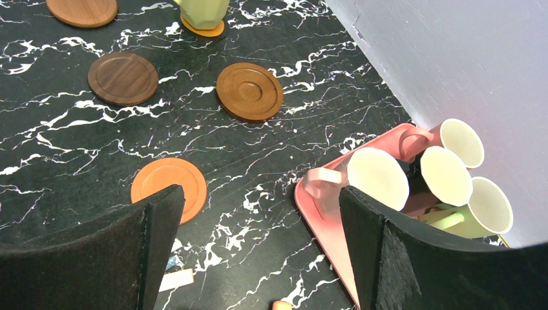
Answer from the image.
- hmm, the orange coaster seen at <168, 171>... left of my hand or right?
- That's left.
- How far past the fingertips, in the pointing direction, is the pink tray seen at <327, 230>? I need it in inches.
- The pink tray seen at <327, 230> is 3.7 inches ahead.
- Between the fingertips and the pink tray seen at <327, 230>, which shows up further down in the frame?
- In the frame, the pink tray seen at <327, 230> appears further down.
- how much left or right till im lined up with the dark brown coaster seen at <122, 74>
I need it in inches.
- 8.0 inches left, approximately.
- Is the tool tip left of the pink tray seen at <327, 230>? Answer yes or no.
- Yes.
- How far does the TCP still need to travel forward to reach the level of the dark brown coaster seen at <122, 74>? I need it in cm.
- It's 26.2 centimeters.
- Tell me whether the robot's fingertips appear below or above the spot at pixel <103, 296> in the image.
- In the image, the robot's fingertips are above the spot at pixel <103, 296>.
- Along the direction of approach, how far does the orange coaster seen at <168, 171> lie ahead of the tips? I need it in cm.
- That'd be 13.7 centimeters.
